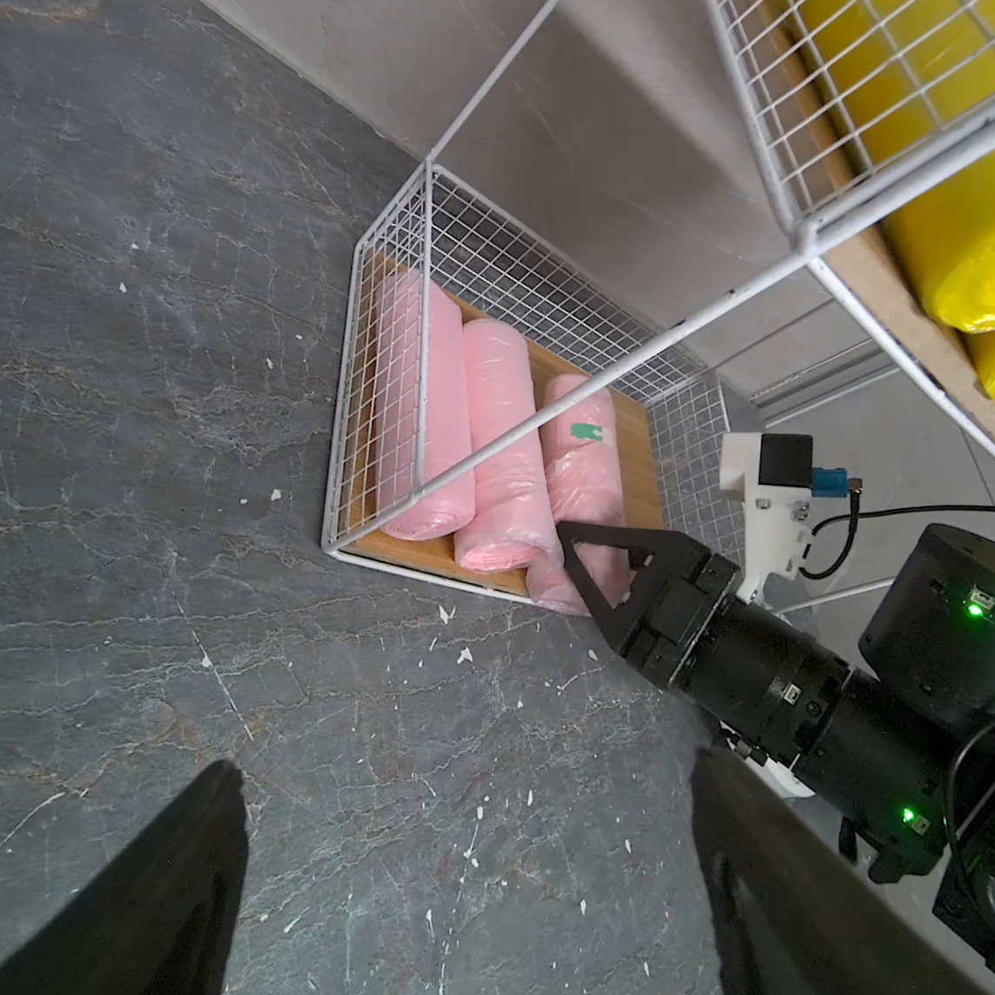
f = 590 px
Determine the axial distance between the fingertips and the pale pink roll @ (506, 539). 189 mm.
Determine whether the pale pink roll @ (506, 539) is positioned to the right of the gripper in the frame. Yes.
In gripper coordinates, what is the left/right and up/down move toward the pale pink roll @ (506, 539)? 17 mm to the right and 79 mm down.
